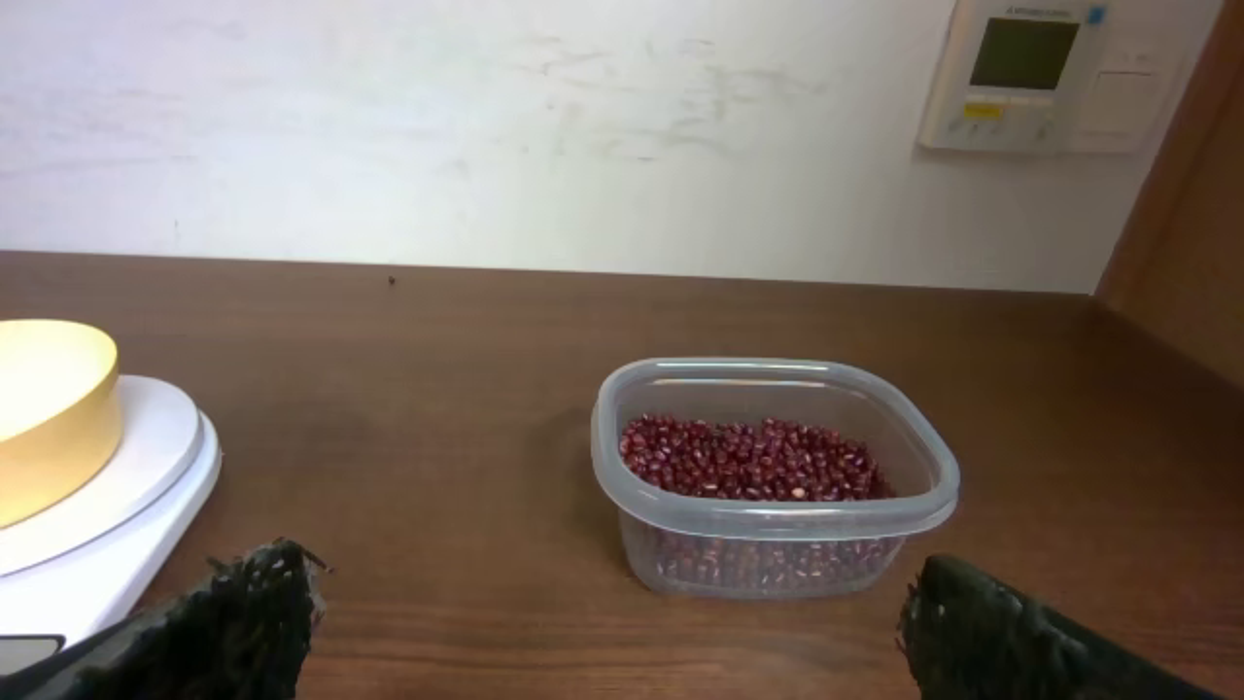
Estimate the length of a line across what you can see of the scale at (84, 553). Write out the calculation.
Actual span ≈ 5.2 cm
Edges: (55, 504), (150, 578)
Apparent span = √((150 - 55)² + (578 - 504)²) = 120 px
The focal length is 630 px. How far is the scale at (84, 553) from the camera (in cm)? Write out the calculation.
Distance = focal length × actual span / apparent span = 630 × 5.2 / 120 = 27.3 cm
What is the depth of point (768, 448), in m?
0.33
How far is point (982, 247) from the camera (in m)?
0.64
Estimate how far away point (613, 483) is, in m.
0.26
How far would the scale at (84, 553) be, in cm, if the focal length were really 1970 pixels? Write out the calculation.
Distance = focal length × actual span / apparent span = 1970 × 5.2 / 120 = 85.4 cm
